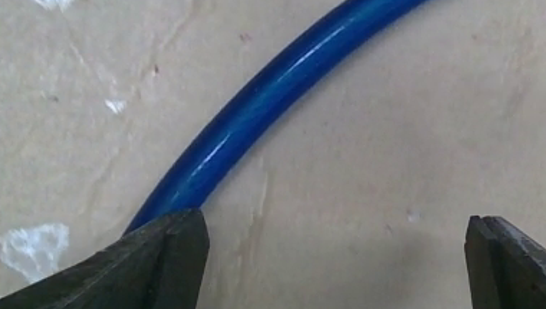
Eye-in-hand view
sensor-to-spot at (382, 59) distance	0.166 metres.
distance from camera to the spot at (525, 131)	0.168 metres.
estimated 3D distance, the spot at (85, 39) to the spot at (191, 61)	0.027 metres.
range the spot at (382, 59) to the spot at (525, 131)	0.046 metres.
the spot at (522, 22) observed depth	0.166 metres.
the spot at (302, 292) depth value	0.170 metres.
